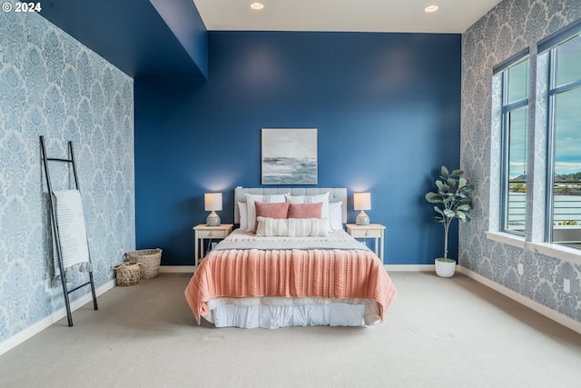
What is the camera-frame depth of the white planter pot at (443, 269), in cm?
453.1
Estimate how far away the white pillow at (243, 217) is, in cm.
459.8
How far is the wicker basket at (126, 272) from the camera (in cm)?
416.8
